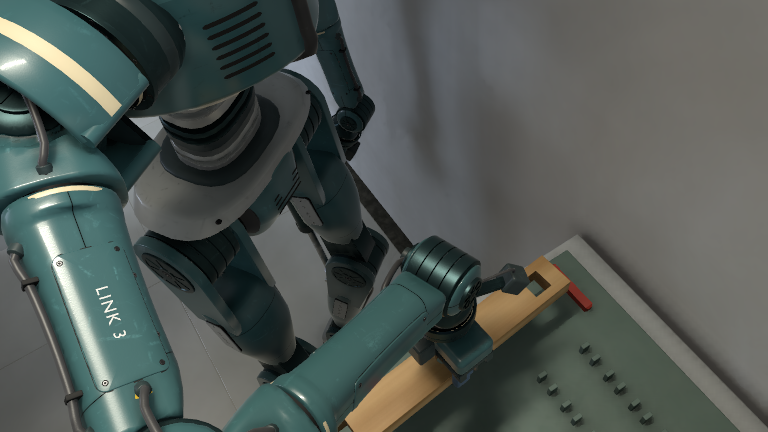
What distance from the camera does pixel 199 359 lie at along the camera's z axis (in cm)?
180.0

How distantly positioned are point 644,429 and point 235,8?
26.44 inches

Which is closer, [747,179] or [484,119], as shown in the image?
[747,179]

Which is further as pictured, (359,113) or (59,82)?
(359,113)

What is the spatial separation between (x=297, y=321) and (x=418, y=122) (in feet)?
2.415

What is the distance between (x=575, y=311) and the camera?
918 millimetres

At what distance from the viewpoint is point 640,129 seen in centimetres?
76.7

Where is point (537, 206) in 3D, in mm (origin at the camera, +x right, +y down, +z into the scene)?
(248, -15, 1090)

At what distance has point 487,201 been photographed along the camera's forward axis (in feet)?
4.135

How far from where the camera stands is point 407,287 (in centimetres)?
58.4

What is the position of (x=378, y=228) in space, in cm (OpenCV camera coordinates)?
(-1.6, 3.7, 198.3)

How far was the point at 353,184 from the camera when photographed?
1.187 metres

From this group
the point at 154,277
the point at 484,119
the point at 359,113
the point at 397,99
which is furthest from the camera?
the point at 154,277

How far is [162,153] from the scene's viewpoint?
904 millimetres

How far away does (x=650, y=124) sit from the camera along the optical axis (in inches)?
29.42

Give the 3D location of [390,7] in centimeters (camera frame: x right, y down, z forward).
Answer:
(1.2, -37.1, 120.3)

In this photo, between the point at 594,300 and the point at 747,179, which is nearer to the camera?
the point at 747,179

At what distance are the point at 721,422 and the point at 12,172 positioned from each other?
80.7cm

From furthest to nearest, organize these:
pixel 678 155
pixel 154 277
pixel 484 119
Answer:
pixel 154 277 > pixel 484 119 > pixel 678 155

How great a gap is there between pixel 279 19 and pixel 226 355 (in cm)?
133.2

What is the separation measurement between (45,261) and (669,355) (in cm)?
75.0

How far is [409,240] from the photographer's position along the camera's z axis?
1.950m

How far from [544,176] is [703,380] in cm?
35.4
